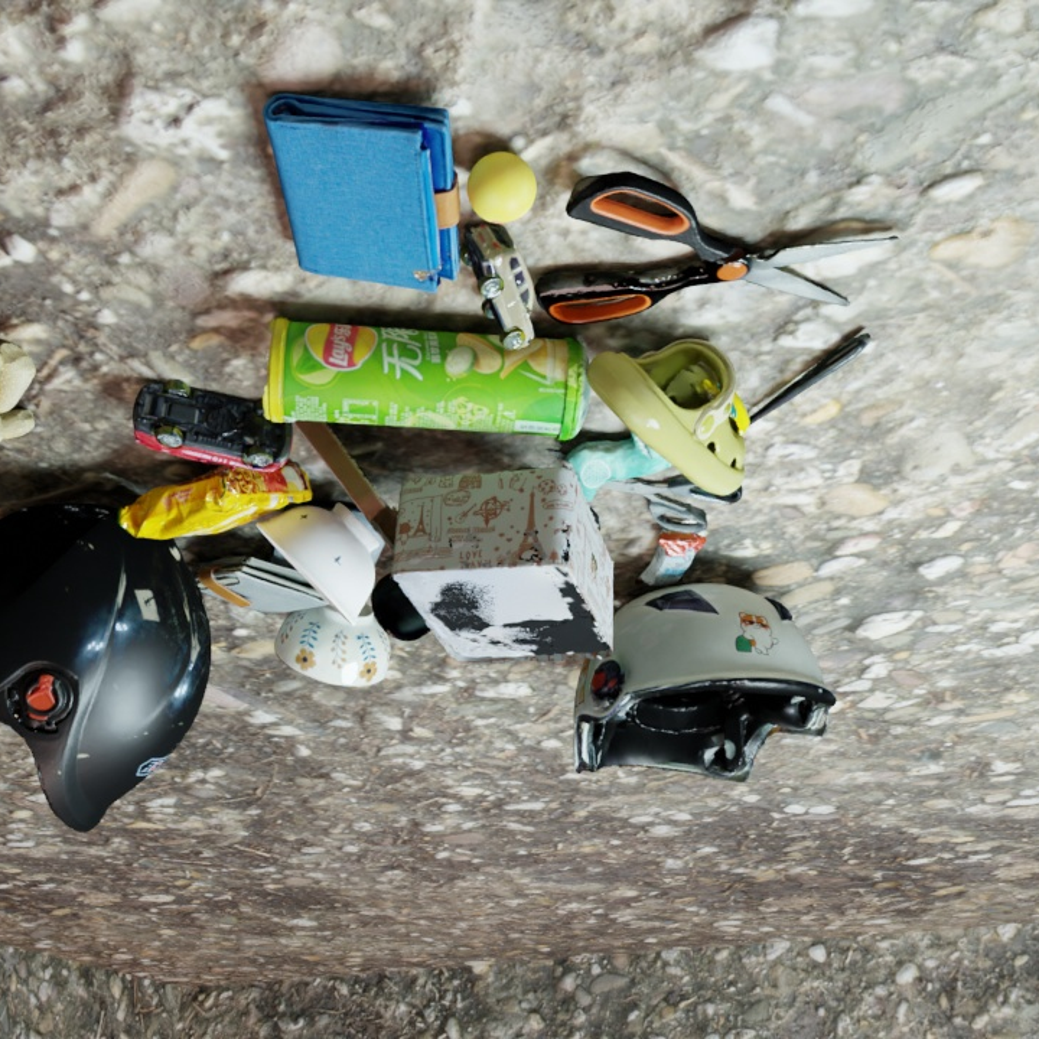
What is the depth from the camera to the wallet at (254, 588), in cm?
122.9
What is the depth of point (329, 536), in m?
1.175
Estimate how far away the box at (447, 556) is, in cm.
99.0
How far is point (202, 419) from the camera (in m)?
0.977
